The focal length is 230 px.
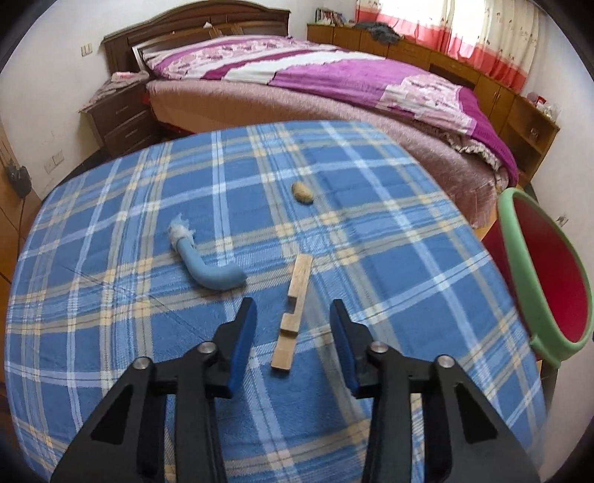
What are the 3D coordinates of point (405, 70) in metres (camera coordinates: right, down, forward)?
(0.730, -1.157, 1.038)

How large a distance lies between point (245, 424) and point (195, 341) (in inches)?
2.32

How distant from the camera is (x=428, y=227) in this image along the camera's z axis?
0.611ft

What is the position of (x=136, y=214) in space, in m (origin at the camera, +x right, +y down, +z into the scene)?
(-0.153, -0.030, 0.181)

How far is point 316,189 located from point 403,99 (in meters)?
0.59

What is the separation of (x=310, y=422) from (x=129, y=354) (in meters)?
0.12

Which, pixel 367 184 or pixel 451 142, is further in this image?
pixel 451 142

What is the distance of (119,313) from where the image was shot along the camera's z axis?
0.412 feet

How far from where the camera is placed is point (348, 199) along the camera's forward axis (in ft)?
0.66

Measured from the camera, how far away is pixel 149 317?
128 mm

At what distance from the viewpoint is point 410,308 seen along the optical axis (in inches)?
5.54

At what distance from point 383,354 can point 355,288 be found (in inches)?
3.13

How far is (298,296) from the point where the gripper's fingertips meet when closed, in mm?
7

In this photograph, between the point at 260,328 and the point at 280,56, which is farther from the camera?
the point at 280,56

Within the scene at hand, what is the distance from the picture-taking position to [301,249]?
0.17m

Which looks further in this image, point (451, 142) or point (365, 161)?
point (451, 142)

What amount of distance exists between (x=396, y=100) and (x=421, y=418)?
734 millimetres

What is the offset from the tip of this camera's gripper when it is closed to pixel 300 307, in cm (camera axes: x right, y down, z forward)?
(0.4, 0.1, 0.0)

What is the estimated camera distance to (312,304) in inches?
5.59

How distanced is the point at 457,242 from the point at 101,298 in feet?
1.04

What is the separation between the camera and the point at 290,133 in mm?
270

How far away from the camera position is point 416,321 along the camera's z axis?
135mm

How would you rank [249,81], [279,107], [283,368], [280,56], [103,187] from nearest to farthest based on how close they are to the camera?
1. [283,368]
2. [103,187]
3. [279,107]
4. [249,81]
5. [280,56]

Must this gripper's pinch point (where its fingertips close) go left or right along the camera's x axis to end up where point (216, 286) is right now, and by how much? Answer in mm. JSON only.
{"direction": "left", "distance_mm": 48}

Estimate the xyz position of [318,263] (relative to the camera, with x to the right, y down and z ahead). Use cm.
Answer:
(1.7, 1.2, 16.0)

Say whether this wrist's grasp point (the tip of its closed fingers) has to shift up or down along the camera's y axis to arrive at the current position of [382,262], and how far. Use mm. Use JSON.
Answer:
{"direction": "up", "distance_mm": 22}

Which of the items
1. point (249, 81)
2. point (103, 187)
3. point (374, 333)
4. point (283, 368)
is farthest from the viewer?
point (249, 81)
